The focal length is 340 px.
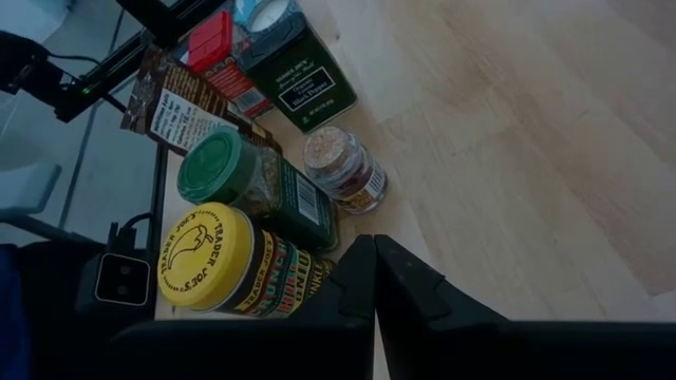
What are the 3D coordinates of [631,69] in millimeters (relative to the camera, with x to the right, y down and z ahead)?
(180, -77, 212)

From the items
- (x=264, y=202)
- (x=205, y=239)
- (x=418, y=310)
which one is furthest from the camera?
(x=264, y=202)

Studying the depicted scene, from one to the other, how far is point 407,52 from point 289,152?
0.14m

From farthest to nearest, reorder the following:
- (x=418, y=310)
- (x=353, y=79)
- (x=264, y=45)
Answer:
(x=353, y=79)
(x=264, y=45)
(x=418, y=310)

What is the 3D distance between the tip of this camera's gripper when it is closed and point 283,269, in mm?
84

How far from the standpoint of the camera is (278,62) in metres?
0.25

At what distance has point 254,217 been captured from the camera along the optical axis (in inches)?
7.43

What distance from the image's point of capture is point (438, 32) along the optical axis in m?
0.30

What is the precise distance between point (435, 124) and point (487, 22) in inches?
3.99

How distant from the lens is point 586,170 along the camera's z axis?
0.657 ft

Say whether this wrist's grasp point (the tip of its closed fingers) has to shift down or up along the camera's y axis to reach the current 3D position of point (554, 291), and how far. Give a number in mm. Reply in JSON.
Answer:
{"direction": "down", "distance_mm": 35}

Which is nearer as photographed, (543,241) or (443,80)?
(543,241)

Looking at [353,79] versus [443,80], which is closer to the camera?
[443,80]

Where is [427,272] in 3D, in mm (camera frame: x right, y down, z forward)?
(19, 18, 77)

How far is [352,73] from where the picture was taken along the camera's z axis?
1.076 ft

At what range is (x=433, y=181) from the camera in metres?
0.24

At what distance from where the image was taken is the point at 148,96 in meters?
0.23

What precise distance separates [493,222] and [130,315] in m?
0.30

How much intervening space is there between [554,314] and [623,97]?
139 millimetres

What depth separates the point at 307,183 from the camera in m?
0.23

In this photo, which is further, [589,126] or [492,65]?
[492,65]

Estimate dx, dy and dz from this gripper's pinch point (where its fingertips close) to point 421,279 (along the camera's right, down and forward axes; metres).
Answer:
(0.007, 0.000, -0.035)

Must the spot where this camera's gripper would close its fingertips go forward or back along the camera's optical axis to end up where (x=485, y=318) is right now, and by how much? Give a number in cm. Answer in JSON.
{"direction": "back", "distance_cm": 5.1}

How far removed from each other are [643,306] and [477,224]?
0.284 ft

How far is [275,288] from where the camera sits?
0.569 feet

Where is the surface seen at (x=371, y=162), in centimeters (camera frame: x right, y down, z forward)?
(2.0, -2.1, 23.7)

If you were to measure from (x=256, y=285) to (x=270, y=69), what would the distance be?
163mm
